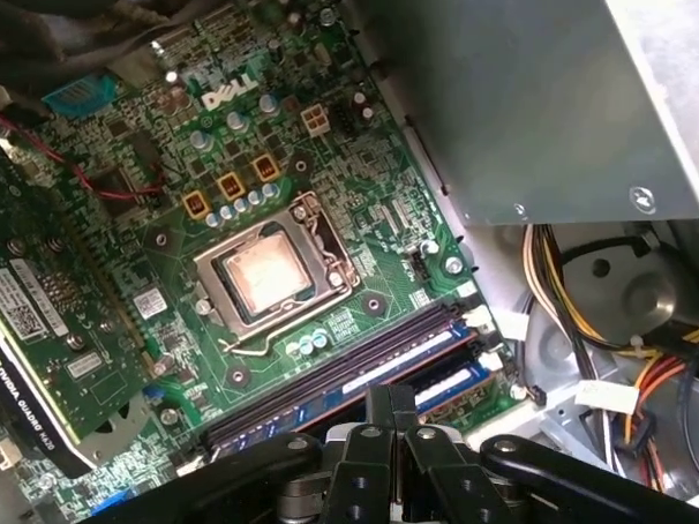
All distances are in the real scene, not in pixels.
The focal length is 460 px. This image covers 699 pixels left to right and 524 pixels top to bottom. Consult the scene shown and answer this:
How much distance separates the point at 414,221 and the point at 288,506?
149 mm

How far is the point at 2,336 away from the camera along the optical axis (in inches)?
5.75

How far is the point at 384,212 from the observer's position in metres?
0.22

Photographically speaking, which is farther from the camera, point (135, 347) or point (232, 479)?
point (135, 347)

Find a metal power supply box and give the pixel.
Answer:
[535,96]

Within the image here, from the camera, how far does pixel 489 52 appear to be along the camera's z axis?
124 millimetres

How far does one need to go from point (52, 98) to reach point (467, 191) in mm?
181

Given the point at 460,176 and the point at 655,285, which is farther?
the point at 655,285

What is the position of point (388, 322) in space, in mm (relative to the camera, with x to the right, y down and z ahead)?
(19, 30, 224)

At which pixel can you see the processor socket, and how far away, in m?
(270, 269), 0.214 m

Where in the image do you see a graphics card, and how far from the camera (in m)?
[29,361], 0.147 m

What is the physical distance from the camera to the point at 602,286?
0.780 ft

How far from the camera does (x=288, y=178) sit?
0.22m

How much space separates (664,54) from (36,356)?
0.19 metres

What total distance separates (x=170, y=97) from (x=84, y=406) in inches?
5.41

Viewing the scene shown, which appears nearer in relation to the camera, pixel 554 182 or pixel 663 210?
pixel 663 210

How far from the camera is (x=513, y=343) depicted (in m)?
0.23

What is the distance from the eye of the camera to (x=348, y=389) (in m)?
0.20

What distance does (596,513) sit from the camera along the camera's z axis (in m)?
0.09

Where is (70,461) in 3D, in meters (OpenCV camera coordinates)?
(-0.095, 0.067, 0.153)
